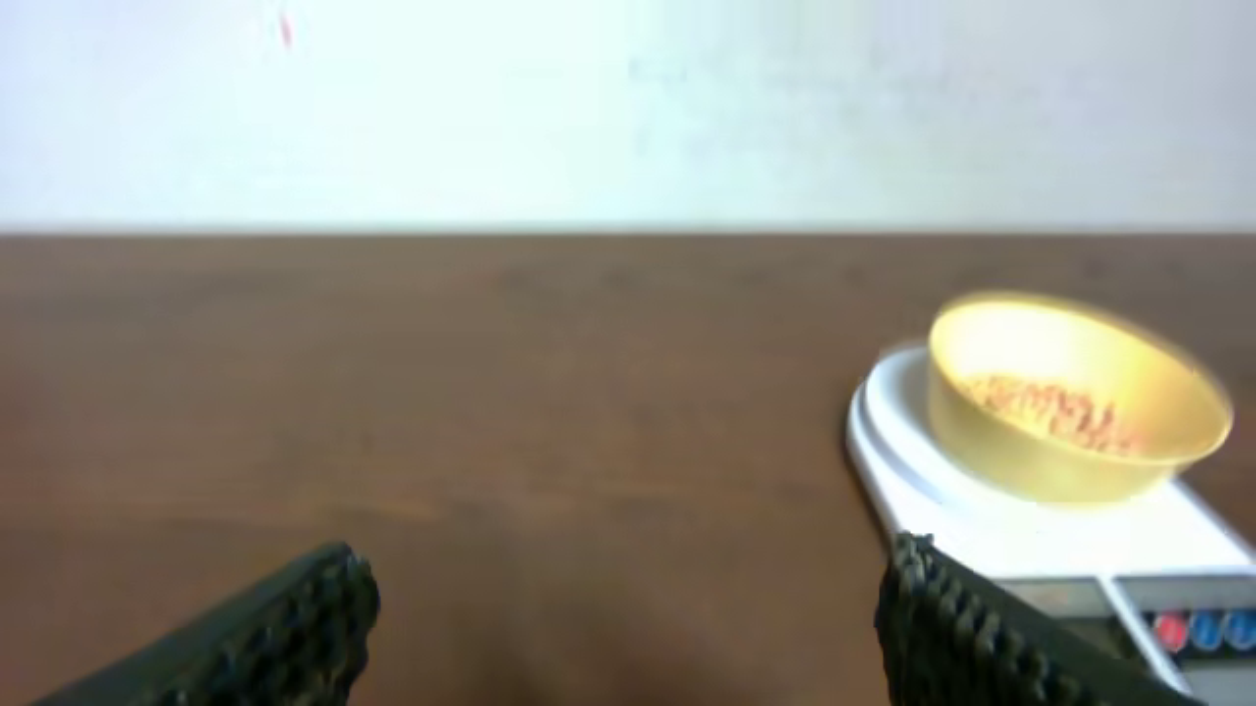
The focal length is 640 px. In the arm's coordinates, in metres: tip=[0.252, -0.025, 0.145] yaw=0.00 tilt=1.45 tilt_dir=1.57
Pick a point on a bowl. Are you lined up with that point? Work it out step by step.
Bowl: at (1158, 442)
Going straight down, the gripper lands: below the image
Offset right in the image ≈ 0.246 m
Offset up in the image ≈ 0.159 m
Image right, in the arm's axes = (cos(yaw), sin(yaw)) = (cos(0.00), sin(0.00)) = (1.000, 0.000)
Image up, in the arm's axes = (-sin(yaw), cos(yaw)) = (0.000, 1.000)
Move = offset right * image right + offset up * image up = 0.246 * (1.000, 0.000) + 0.159 * (0.000, 1.000) = (0.246, 0.159) m
New position = tip + move = (0.252, -0.025) + (0.246, 0.159) = (0.498, 0.134) m
Distance to move = sqrt(0.246^2 + 0.159^2) = 0.293 m
Lined up (within 0.02 m)? 0.293 >= 0.02, so no
